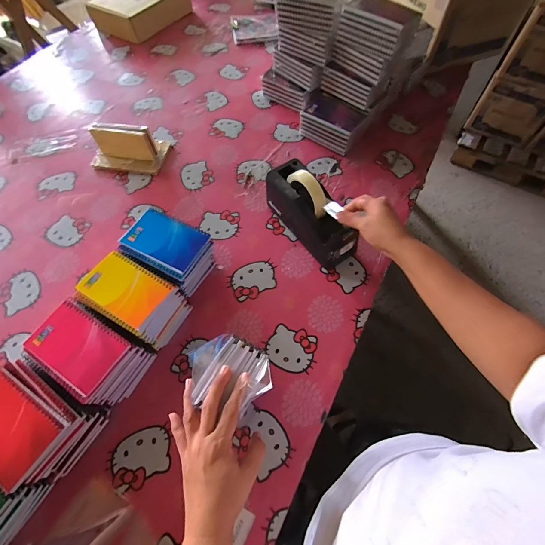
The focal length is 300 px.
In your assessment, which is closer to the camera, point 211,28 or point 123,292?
point 123,292

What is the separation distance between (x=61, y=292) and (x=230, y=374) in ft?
1.35

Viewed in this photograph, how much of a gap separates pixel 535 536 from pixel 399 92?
87.6cm

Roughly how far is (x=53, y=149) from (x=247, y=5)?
87.4 cm

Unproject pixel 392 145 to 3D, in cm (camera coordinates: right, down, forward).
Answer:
(30.6, -32.1, 75.2)

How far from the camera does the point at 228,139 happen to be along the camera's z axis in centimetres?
74.4

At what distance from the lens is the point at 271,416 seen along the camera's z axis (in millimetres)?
460

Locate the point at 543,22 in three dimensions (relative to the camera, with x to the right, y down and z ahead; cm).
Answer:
(119.4, -109.8, 127.8)

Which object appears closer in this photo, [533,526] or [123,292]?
[533,526]

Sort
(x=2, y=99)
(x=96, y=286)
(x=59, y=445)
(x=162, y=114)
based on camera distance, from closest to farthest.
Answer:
(x=59, y=445), (x=96, y=286), (x=162, y=114), (x=2, y=99)

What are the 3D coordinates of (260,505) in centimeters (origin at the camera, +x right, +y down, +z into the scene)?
(-1.5, 31.6, 41.0)

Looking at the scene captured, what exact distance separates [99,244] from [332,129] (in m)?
0.56

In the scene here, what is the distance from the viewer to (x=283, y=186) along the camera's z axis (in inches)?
21.64

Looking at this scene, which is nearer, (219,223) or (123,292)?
(123,292)

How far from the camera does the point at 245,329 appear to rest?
1.716 feet

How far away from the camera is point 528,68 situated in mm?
1397

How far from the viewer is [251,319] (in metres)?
0.53

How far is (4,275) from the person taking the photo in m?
0.59

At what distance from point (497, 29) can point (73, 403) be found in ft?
4.17

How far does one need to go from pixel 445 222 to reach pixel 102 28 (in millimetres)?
1735

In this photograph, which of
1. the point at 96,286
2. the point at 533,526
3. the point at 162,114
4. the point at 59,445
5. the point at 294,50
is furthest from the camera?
the point at 162,114

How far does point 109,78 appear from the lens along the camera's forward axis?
35.47 inches

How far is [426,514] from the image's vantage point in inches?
8.07
